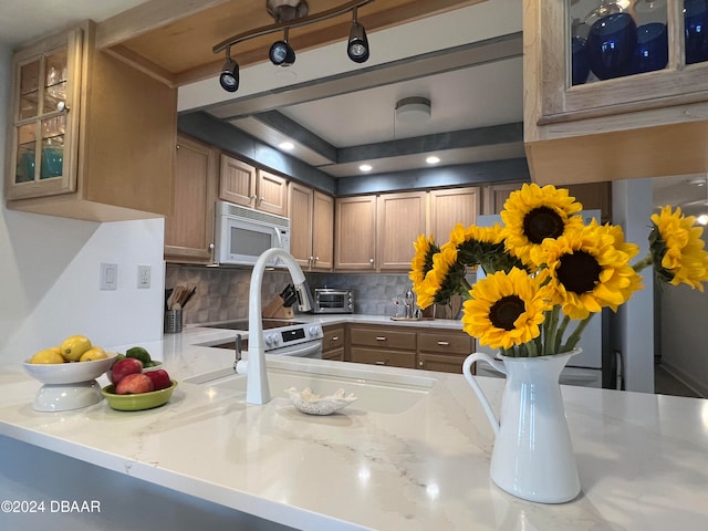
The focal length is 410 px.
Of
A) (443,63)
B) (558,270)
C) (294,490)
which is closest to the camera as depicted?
(558,270)

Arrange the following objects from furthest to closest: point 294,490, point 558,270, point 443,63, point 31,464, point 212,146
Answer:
point 212,146 > point 443,63 > point 31,464 > point 294,490 > point 558,270

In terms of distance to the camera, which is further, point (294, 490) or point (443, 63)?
point (443, 63)

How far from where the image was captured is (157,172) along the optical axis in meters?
1.62

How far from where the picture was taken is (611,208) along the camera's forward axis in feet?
9.55

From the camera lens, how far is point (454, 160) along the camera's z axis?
3.47 meters

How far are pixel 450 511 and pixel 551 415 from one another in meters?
0.20

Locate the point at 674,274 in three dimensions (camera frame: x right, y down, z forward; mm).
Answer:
(435, 13, 554)

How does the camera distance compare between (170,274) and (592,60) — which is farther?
(170,274)

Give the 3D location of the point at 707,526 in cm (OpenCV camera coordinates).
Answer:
(47, 35, 54)

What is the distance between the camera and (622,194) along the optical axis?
2506 millimetres

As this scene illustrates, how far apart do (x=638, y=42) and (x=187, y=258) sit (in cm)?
240

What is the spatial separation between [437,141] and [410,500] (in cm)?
299

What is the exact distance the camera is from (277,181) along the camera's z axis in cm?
333

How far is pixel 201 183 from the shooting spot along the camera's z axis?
8.64ft

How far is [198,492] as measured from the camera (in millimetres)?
658

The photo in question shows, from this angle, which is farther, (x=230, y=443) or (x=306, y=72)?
(x=306, y=72)

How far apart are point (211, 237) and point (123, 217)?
101cm

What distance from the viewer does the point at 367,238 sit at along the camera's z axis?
155 inches

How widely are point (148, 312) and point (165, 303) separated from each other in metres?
0.47

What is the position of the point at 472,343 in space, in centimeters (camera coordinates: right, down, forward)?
(90, 59, 310)

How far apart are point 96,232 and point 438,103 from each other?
2134mm

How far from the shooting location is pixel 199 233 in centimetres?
261
